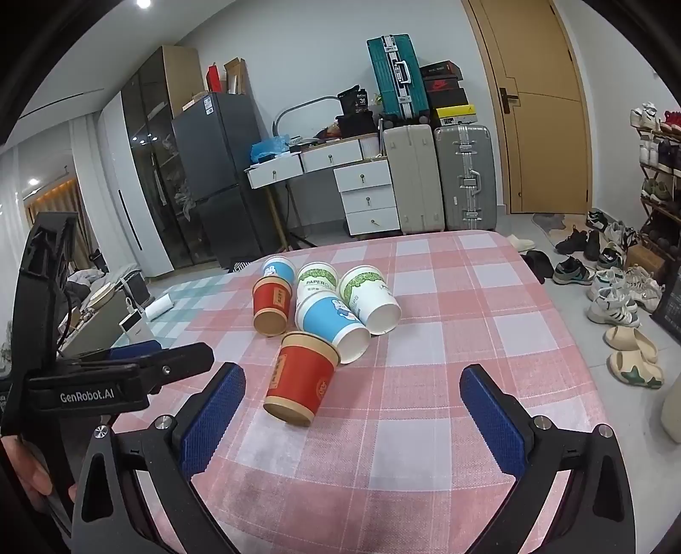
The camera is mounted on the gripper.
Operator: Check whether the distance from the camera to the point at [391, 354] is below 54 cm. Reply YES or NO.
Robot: YES
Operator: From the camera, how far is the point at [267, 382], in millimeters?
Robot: Close to 321 mm.
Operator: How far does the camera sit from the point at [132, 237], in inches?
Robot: That's 86.7 in.
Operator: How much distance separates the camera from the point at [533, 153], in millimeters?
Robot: The depth is 1539 mm.
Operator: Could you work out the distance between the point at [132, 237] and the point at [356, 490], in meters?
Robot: Around 3.349 m.
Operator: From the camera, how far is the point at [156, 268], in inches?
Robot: Maybe 94.4 in.
